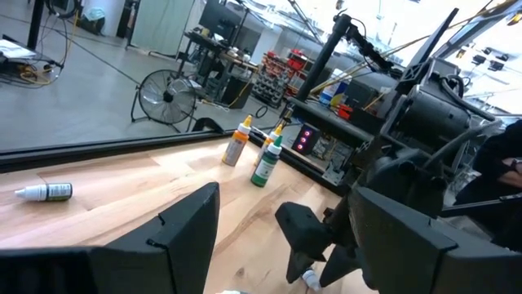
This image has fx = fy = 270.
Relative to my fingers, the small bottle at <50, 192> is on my left.
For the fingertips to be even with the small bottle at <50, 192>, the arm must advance 17 cm.
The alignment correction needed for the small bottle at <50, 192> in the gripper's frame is 25 cm to the left and 9 cm down.
